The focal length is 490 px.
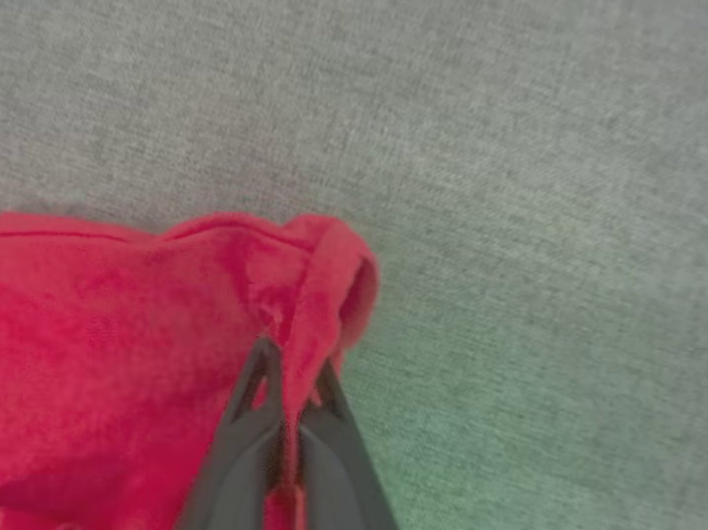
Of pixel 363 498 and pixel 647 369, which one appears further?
pixel 647 369

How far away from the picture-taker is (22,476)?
0.099 meters

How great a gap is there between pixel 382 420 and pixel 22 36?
0.424 feet

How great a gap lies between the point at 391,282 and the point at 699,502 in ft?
0.297

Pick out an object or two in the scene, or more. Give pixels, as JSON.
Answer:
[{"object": "red hem", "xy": [336, 286]}]

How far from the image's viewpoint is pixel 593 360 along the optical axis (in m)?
0.123

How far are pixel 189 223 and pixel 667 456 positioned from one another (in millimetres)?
124

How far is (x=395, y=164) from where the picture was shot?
0.118 metres

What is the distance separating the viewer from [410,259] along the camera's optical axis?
118 millimetres

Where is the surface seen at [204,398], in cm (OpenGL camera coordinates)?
(-3.3, -3.0, -10.4)

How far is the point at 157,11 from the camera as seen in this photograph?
0.112 metres

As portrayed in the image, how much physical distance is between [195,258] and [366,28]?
0.070m

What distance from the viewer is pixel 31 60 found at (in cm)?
10.8

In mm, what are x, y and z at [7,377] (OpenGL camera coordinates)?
(-77, -26, -98)

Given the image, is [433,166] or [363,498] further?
[433,166]

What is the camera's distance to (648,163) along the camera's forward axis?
0.127 meters

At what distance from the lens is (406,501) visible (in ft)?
0.384

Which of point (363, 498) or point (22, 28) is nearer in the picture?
point (363, 498)
